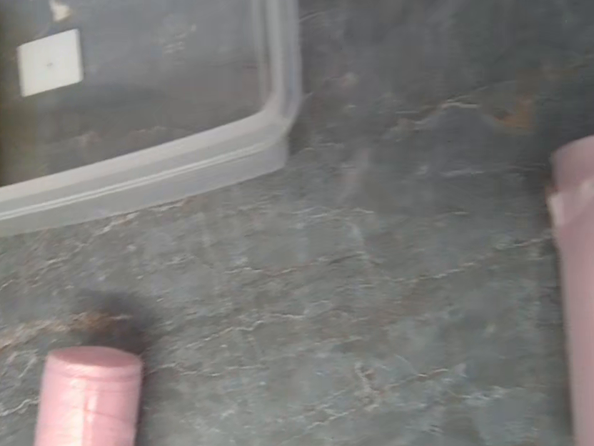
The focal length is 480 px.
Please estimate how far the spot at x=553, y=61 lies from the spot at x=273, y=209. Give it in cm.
14.7 cm

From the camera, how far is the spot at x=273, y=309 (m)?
0.252 m

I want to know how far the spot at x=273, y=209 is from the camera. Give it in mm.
259 mm

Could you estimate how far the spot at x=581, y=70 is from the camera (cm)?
26.0 cm

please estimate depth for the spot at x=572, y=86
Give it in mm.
259 mm

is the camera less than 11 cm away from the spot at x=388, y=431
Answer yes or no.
no

